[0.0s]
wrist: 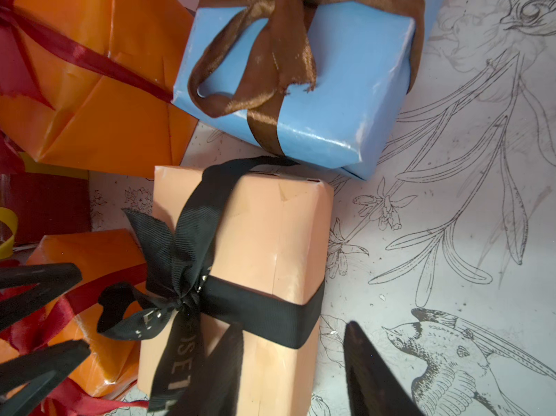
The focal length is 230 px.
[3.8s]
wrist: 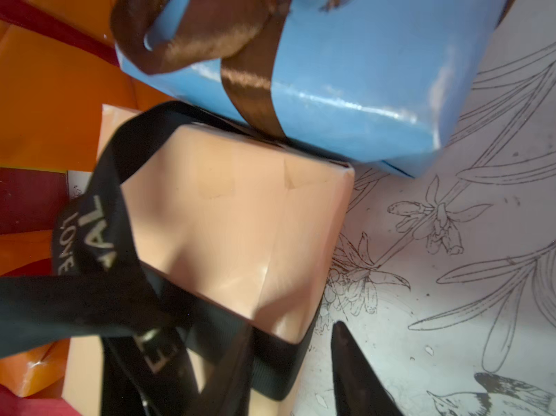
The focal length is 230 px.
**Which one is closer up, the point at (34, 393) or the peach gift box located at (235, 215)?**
peach gift box located at (235, 215)

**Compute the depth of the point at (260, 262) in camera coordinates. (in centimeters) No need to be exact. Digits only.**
9

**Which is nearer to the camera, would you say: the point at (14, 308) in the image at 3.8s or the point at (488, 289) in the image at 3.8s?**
point at (14, 308) in the image at 3.8s

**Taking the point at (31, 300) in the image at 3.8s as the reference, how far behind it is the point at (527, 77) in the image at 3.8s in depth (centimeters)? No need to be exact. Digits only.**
3

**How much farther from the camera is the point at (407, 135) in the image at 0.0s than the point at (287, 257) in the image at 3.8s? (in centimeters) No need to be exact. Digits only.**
8

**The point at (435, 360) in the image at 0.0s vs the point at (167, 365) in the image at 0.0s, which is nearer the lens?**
point at (167, 365) in the image at 0.0s

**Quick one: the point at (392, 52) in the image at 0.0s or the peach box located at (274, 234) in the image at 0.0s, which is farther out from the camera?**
peach box located at (274, 234) in the image at 0.0s

